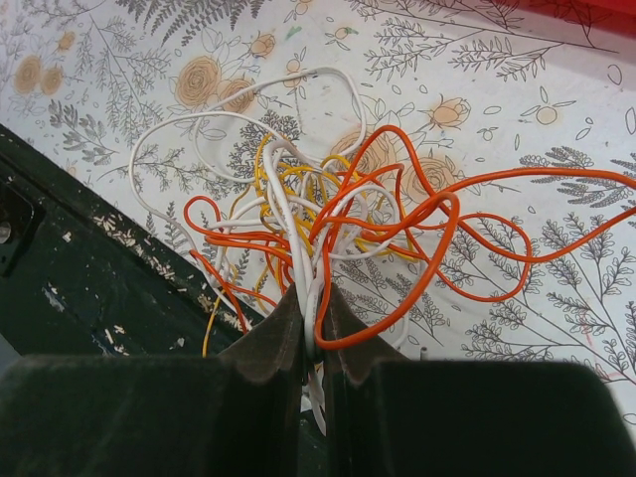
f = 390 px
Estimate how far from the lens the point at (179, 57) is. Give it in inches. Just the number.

11.7

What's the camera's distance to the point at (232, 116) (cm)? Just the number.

26.9

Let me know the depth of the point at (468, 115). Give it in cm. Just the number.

20.8

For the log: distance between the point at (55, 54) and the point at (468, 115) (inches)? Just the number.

14.9

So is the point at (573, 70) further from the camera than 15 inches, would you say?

no

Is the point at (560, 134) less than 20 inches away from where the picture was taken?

yes

